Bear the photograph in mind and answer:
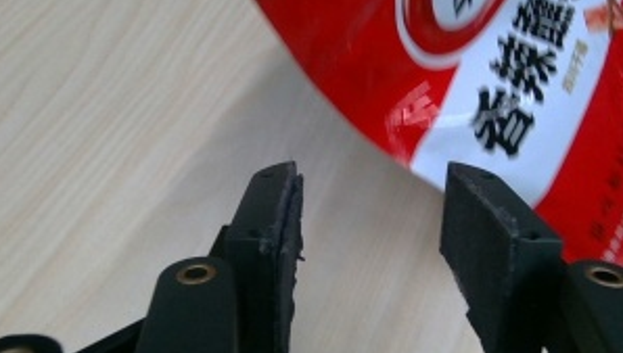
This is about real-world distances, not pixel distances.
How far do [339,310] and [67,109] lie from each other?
0.182 metres

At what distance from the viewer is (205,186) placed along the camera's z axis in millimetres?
229

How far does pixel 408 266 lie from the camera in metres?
0.207

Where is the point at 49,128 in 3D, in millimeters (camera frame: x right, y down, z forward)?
(-140, -26, 248)

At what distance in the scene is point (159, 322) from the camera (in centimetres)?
6.2

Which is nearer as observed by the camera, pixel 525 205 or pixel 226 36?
pixel 525 205

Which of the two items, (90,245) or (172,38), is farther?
(172,38)

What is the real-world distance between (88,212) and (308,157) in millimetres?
110

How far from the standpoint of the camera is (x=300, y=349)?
7.59 inches

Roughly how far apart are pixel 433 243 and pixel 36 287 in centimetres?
18.2

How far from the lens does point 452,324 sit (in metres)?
0.194

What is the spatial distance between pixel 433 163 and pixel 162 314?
118 millimetres

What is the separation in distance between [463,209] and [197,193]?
0.161 meters

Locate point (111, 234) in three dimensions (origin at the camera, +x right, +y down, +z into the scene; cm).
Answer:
(-9.4, 2.8, 22.0)

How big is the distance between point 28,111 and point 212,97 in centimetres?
10.0

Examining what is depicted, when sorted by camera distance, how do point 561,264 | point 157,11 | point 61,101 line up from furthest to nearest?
point 157,11
point 61,101
point 561,264

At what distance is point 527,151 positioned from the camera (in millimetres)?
175

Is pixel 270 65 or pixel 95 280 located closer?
pixel 95 280

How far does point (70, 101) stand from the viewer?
0.256 m

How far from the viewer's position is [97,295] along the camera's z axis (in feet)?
0.678

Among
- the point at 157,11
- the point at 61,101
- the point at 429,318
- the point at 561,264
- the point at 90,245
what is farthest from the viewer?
the point at 157,11

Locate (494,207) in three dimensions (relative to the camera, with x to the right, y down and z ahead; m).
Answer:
(0.033, 0.006, 0.081)

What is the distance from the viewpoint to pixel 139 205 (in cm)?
22.6
